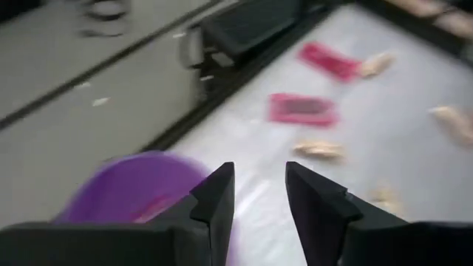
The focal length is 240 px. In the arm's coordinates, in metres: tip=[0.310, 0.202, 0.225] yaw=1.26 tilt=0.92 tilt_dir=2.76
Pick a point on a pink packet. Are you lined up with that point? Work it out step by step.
Pink packet: at (294, 108)
Going straight down, the gripper lands at: (231, 247)
Error right in the picture ≈ 0.103 m
Error up in the picture ≈ 0.214 m
Picture right, in the arm's axes = (cos(yaw), sin(yaw)) = (cos(1.26), sin(1.26)) = (0.306, 0.952)
Picture up, in the arm's axes = (-sin(yaw), cos(yaw)) = (-0.952, 0.306)
Move = error right × picture right + error up × picture up = 0.103 × (0.306, 0.952) + 0.214 × (-0.952, 0.306) = (-0.172, 0.164) m
New position = tip + move = (0.310, 0.202) + (-0.172, 0.164) = (0.138, 0.366) m
Distance to move = √((-0.172)² + 0.164²) = 0.238 m
Lined up (within 0.02 m)? 0.238 ≥ 0.02, so no
